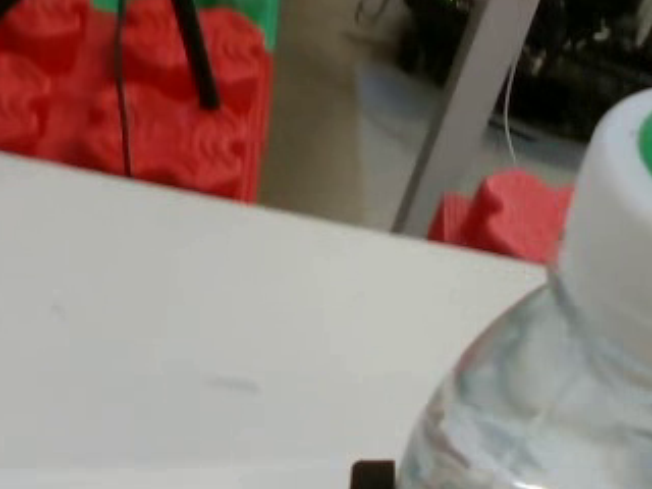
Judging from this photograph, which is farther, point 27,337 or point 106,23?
point 106,23

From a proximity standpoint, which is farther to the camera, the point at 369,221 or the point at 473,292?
the point at 369,221

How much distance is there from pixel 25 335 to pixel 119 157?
25.8 cm

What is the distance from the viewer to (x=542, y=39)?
6.520ft

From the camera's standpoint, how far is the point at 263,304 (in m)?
0.71

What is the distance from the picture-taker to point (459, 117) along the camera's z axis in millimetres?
1361

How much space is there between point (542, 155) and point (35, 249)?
144.9 cm

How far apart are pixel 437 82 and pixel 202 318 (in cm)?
149.2

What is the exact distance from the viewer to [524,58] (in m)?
1.98

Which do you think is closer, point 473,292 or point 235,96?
point 473,292

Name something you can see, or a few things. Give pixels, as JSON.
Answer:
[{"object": "water bottle", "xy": [634, 469]}]

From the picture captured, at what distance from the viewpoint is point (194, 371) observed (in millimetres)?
648

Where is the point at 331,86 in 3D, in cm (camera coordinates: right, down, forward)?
(0.8, -25.7, 201.8)

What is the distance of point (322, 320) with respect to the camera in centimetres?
70.8

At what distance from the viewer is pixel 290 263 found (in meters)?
0.74

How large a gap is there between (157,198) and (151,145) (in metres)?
0.14

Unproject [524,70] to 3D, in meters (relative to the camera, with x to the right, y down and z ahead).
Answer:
(0.316, -0.277, 1.976)

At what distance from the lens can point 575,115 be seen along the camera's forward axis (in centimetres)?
202.5
